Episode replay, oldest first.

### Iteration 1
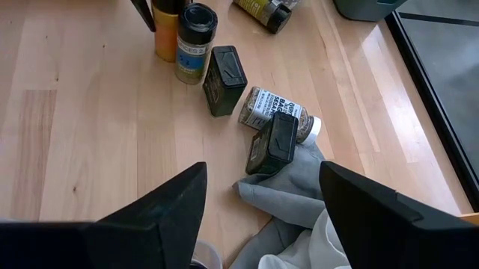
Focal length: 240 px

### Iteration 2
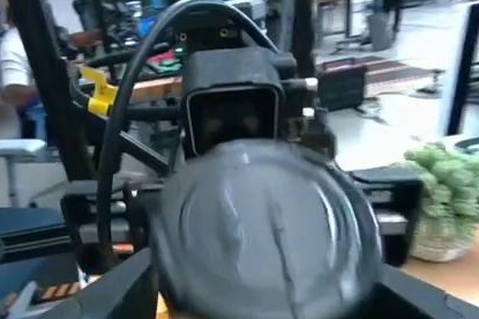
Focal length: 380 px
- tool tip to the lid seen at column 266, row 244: 4cm
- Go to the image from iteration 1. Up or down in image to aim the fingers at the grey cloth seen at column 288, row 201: down
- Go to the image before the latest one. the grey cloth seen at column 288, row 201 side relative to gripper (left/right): right
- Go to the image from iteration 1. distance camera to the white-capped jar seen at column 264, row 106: 32cm
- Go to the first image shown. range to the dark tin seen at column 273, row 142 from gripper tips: 16cm
